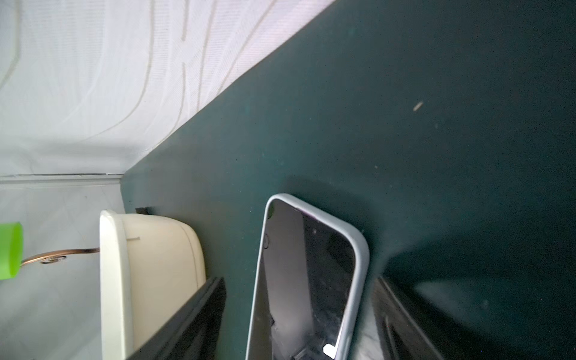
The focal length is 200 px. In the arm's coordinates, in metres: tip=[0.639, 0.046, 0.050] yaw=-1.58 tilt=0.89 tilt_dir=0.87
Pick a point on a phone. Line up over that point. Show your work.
Phone: at (313, 255)
Going straight down, the gripper lands at: (324, 275)
Error right in the image ≈ -0.008 m
Error up in the image ≈ 0.008 m
Image right, in the arm's axes = (cos(yaw), sin(yaw)) = (cos(-1.58), sin(-1.58)) = (-0.009, -1.000)
Image up, in the arm's axes = (-sin(yaw), cos(yaw)) = (1.000, -0.009)
Move = error right × image right + error up × image up = -0.008 × (-0.009, -1.000) + 0.008 × (1.000, -0.009) = (0.008, 0.008) m
Goal = tip + move = (0.639, 0.046) + (0.008, 0.008) = (0.647, 0.054) m
Distance to move = √(0.008² + 0.008²) = 0.011 m
Already lined up (within 0.02 m)? 0.011 < 0.02, so yes
